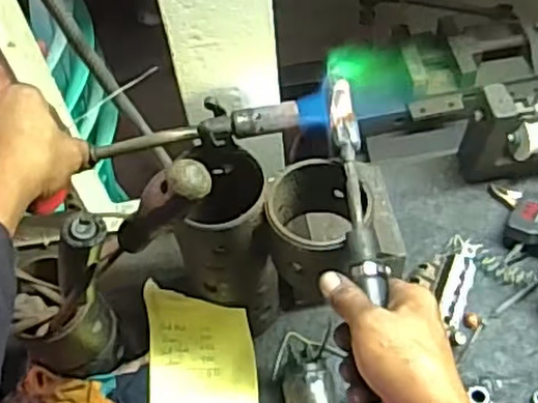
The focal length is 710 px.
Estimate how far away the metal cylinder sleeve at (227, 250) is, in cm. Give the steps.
Endpoints: (230, 141), (255, 336)
Physical size ≈ 18.7 cm
Size in pixels = √((255 - 230)² + (336 - 141)²) = 197 px
Depth = focal length · physical size / size in pixels = 710 · 18.7 / 197 = 67.4 cm
